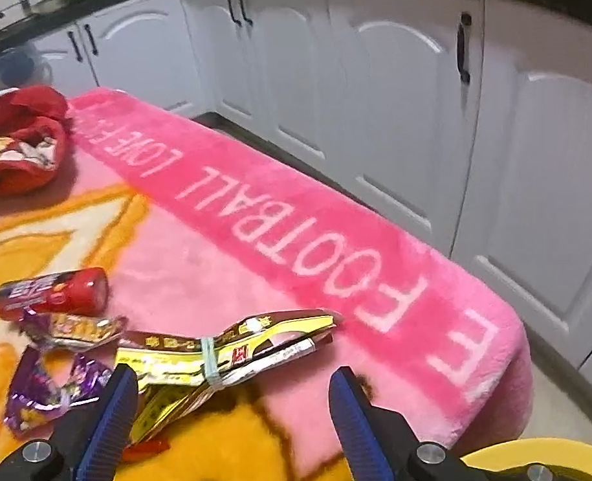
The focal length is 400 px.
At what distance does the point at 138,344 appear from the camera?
196 mm

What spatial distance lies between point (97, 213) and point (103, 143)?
17.0 cm

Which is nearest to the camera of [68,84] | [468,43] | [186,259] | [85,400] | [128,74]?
[85,400]

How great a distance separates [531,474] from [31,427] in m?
0.24

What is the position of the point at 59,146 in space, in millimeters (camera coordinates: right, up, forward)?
(-254, 109, 371)

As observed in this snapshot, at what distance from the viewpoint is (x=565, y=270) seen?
1.988ft

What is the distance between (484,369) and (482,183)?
1.934 ft

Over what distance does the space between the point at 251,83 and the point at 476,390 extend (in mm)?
1266

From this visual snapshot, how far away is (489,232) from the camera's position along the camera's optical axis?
74.6 cm

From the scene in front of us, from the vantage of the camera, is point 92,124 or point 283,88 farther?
point 283,88

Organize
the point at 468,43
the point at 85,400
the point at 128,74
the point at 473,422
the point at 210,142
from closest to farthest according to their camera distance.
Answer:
the point at 85,400
the point at 473,422
the point at 210,142
the point at 468,43
the point at 128,74

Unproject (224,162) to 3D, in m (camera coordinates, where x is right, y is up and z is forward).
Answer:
(-0.070, 0.078, 0.388)

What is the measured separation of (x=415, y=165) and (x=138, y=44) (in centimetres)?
112.4

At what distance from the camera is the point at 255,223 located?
1.023 feet

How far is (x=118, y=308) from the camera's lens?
25.5 centimetres

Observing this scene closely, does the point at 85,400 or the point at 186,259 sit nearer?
the point at 85,400

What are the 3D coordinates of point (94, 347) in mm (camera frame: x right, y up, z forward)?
(-123, -65, 215)

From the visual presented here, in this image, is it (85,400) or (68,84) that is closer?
(85,400)

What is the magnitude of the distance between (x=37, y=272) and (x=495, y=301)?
361mm

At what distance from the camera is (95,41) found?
1.20m

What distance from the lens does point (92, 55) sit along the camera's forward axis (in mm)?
1220

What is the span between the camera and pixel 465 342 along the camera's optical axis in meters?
0.22

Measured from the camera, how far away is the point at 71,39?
1.14 metres
